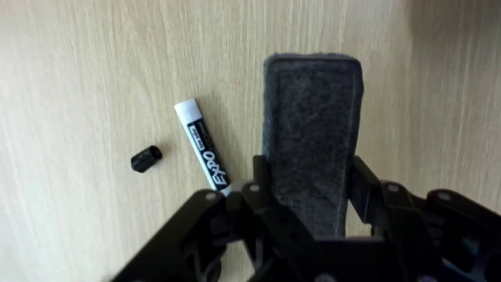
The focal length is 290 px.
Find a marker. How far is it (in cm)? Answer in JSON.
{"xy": [186, 108], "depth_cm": 23.8}
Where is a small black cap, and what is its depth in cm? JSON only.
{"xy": [143, 161], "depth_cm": 26.1}
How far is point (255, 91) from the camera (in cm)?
23.7
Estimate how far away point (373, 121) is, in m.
0.221
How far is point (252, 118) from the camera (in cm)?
24.3
